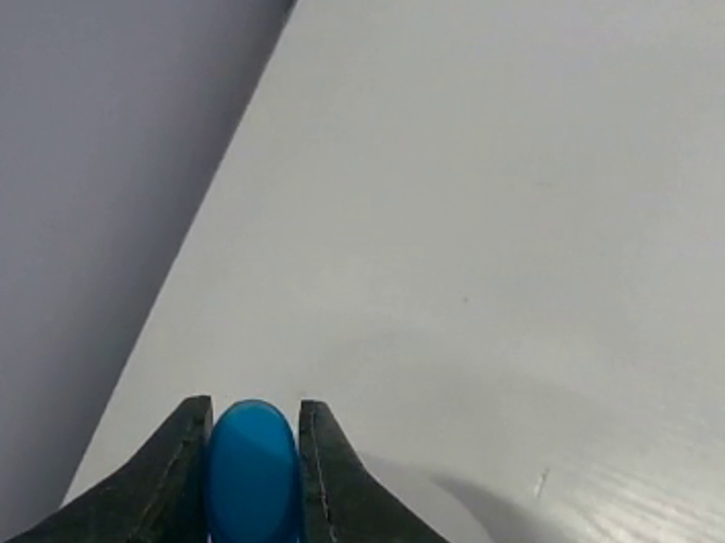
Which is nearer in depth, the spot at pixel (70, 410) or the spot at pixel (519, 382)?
The spot at pixel (519, 382)

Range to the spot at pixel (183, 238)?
Approximately 58.5 cm

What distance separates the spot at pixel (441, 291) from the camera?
Approximately 38.7 cm

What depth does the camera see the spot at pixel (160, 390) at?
Approximately 48.7 cm

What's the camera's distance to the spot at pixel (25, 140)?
Approximately 49.1 cm

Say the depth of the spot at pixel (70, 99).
Approximately 50.7 cm

